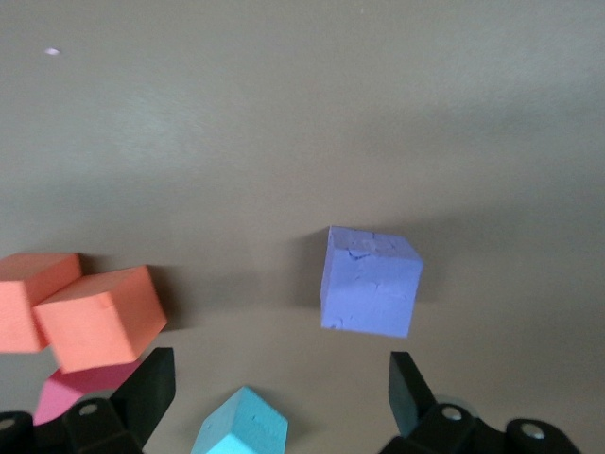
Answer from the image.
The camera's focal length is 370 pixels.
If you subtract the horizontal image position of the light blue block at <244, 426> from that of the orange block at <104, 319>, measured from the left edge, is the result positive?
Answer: no
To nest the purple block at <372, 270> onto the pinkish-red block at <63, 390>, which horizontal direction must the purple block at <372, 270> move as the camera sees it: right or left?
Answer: left
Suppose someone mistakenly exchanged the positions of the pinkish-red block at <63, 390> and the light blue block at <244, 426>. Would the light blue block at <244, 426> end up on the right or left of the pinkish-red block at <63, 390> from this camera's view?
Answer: left
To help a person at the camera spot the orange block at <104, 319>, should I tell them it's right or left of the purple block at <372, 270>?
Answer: left
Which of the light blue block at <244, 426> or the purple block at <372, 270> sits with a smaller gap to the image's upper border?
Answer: the purple block
